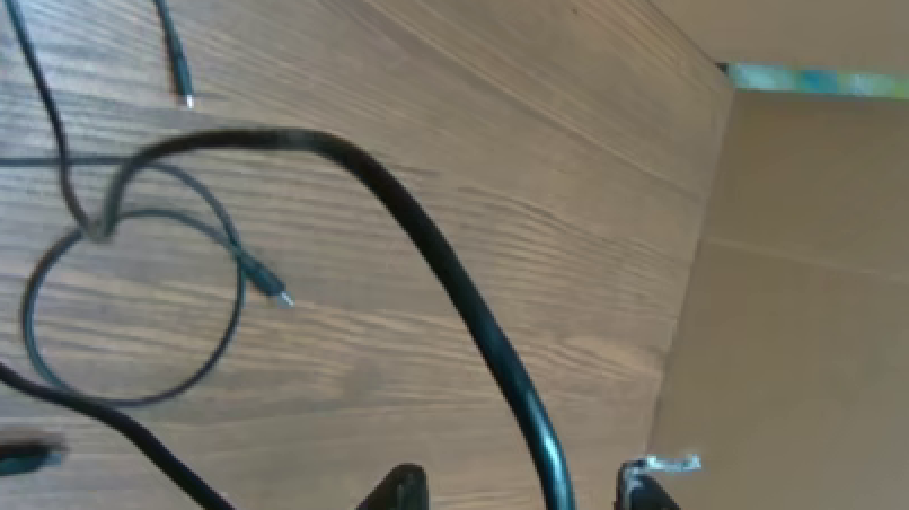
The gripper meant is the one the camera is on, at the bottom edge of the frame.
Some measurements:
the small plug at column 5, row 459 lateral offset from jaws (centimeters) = 29 left
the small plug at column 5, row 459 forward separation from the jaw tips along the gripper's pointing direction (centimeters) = 23
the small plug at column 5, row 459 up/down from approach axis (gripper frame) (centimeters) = 21 down
